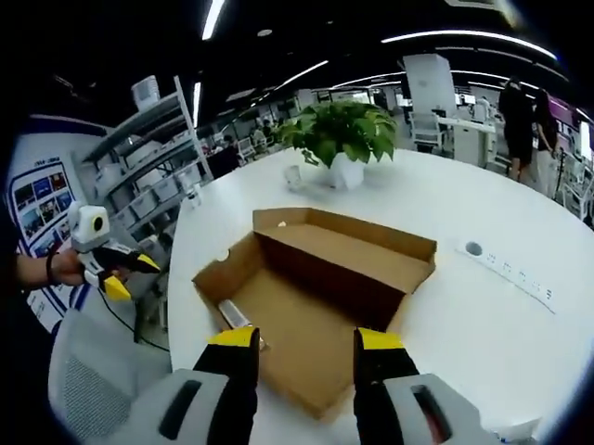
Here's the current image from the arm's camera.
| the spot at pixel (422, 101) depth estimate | 133 inches |
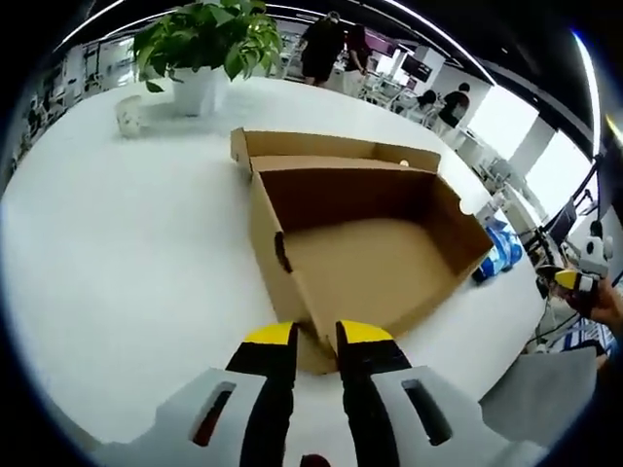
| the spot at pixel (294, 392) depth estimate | 5 inches |
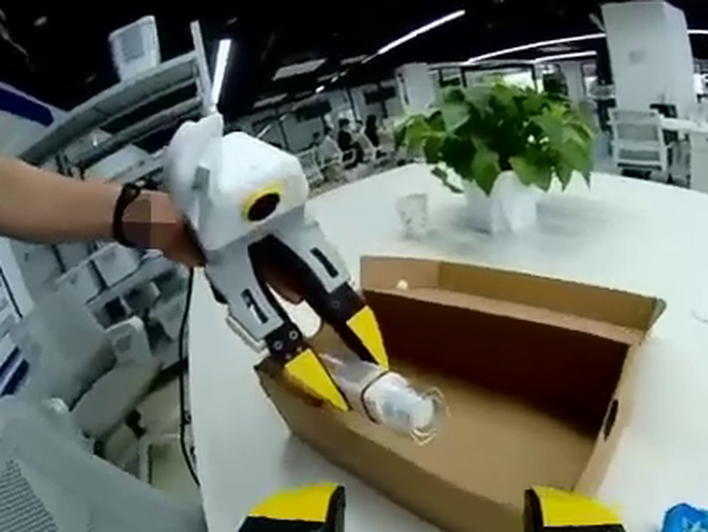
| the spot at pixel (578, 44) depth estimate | 162 inches |
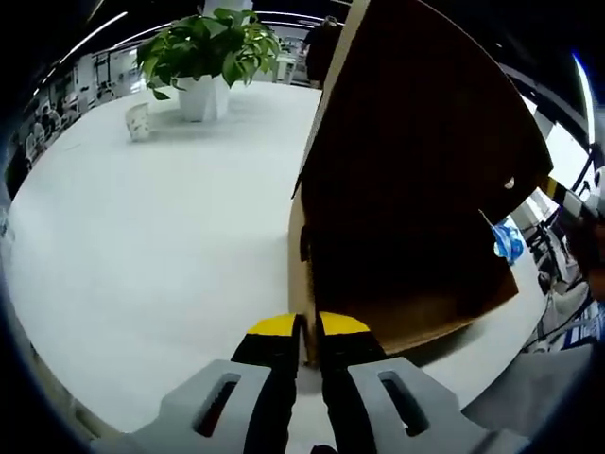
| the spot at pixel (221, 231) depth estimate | 9 inches |
